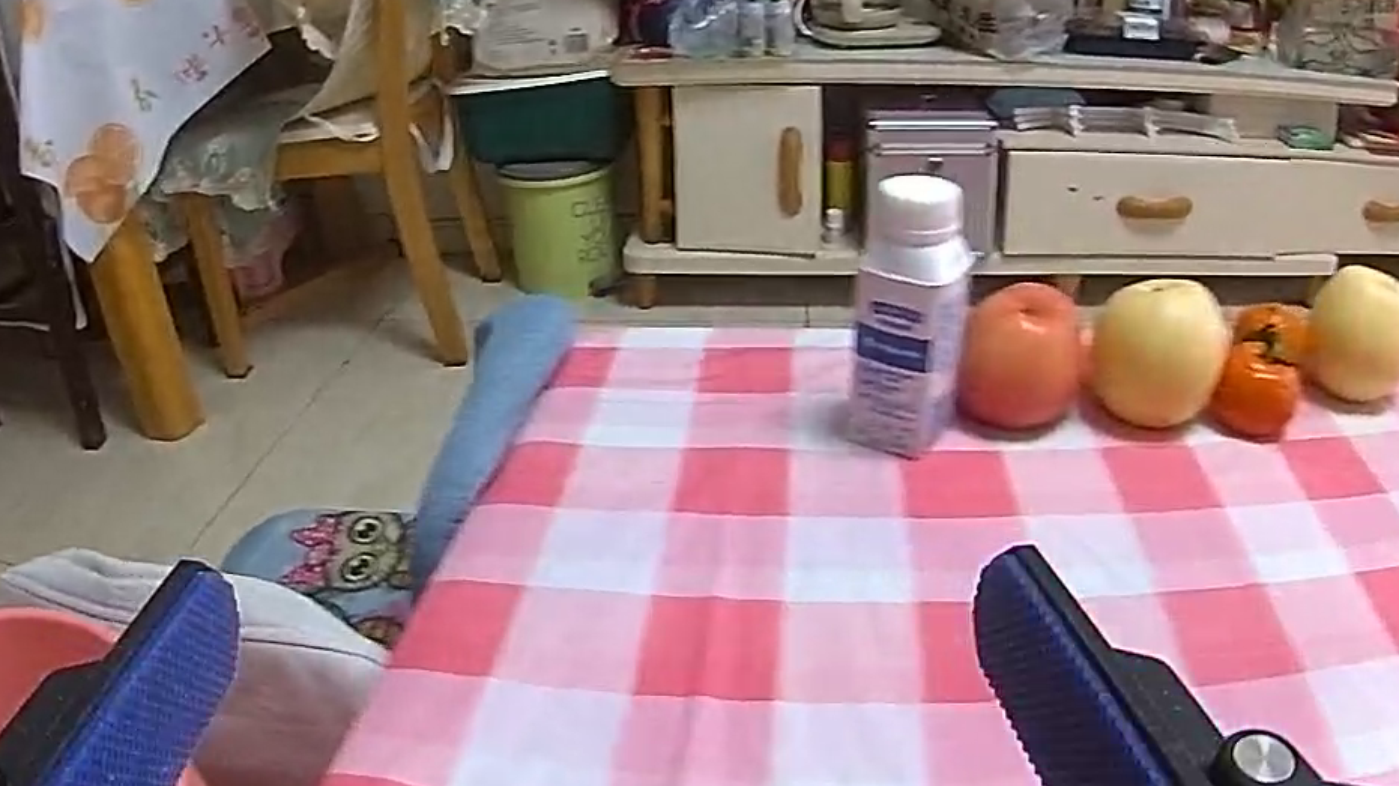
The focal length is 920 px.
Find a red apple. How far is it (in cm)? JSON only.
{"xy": [1022, 359], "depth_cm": 43.6}
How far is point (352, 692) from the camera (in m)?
0.350
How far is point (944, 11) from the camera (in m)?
1.426
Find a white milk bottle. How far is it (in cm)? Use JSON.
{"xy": [914, 265], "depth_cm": 41.0}
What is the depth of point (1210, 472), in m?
0.396
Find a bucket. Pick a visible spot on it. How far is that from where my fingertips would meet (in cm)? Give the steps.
Where the fingertips would meet: pixel (602, 546), depth ≈ 13.1 cm
Bucket: pixel (562, 230), depth ≈ 167.1 cm
Ahead = object depth − fingertip depth = 167.1 − 13.1 = 154.0 cm
Right of the fingertips ≈ -7.4 cm
Down from the fingertips ≈ -17.1 cm
Distance = √(ahead² + right² + down²) = √(154.0² + (-7.4)² + (-17.1)²) = 155.1 cm
